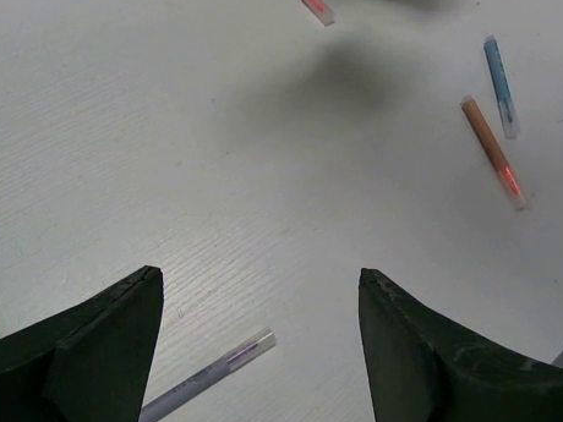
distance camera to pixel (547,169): 46 cm.
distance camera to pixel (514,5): 54 cm.
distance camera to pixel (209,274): 36 cm.
